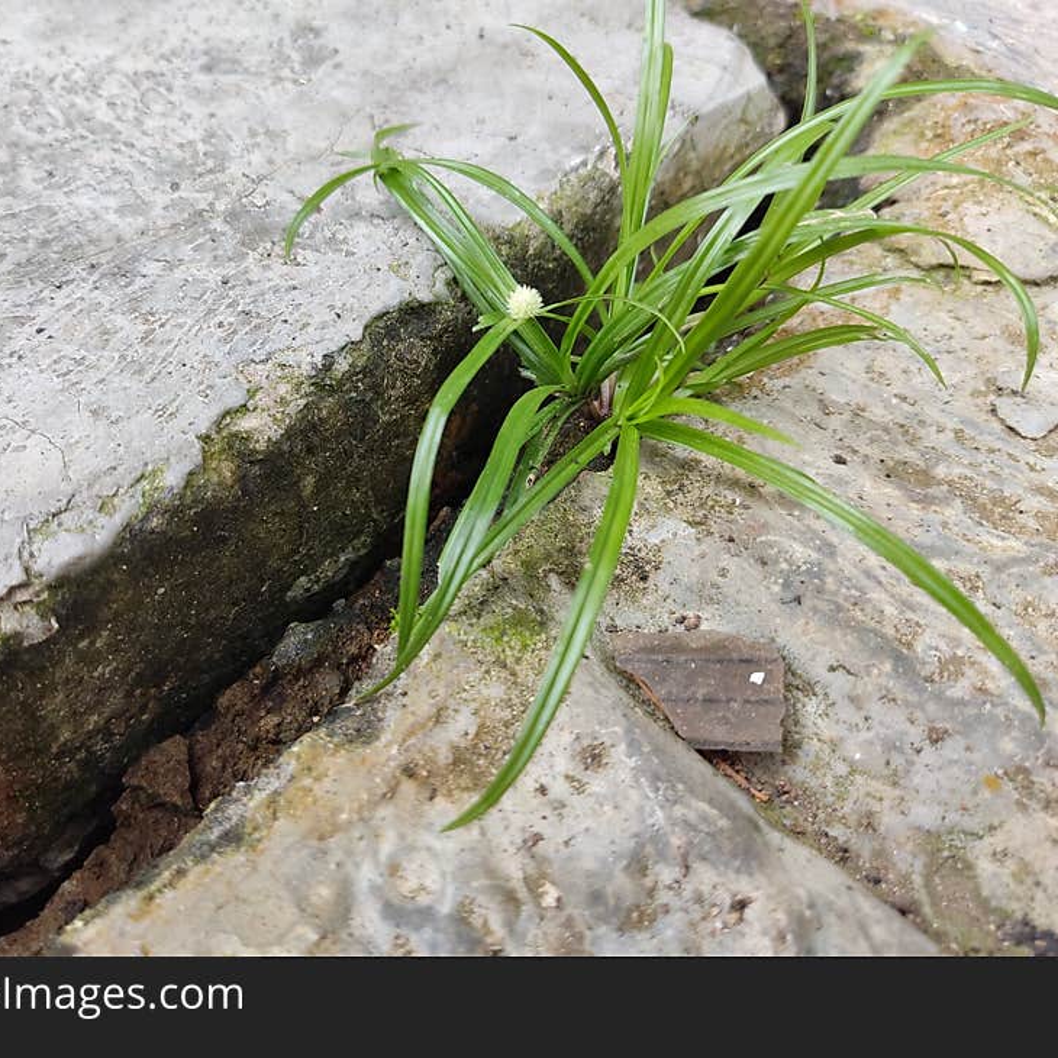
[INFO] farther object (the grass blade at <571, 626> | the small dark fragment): the small dark fragment
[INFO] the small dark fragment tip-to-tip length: 0.048 m
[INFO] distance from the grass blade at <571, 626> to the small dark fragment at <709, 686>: 0.065 m
